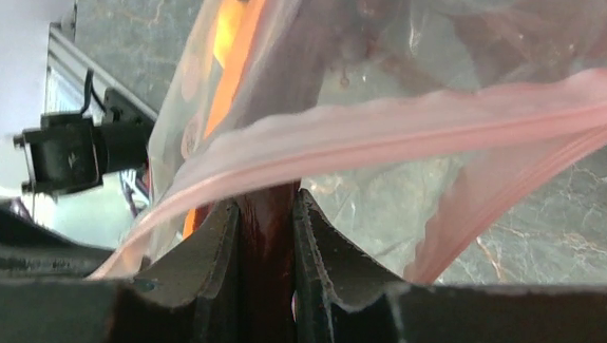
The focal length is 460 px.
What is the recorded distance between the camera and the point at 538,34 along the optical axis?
0.268 metres

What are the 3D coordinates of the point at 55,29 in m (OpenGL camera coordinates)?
(-0.399, 0.229, -0.694)

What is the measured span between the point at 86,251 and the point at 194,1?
39.1cm

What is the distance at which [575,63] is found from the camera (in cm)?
26.2

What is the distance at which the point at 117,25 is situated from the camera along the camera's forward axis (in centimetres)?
56.8

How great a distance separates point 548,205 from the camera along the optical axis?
0.287 metres

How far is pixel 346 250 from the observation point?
0.311 feet

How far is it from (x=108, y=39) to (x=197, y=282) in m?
0.603

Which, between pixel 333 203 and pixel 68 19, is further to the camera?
pixel 68 19

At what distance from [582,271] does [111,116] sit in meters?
0.541

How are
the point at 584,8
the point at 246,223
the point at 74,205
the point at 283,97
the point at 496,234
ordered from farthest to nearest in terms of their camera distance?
the point at 74,205 → the point at 496,234 → the point at 584,8 → the point at 283,97 → the point at 246,223

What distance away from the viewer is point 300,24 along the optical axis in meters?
0.156

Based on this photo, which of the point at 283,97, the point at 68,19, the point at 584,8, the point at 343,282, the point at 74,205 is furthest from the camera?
the point at 74,205

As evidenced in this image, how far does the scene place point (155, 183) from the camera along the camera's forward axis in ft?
1.842

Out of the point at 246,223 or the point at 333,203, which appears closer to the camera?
the point at 246,223

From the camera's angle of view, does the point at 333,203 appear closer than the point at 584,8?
No

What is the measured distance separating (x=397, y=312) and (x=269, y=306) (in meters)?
0.088

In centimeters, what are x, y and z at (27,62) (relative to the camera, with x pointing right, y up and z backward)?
(-45.1, 17.8, -70.6)

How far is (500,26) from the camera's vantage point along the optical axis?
275 mm

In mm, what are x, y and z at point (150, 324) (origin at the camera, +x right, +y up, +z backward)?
(-14, -14, -41)

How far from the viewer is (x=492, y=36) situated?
278 mm

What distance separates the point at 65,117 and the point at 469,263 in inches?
16.36

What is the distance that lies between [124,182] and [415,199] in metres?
0.433
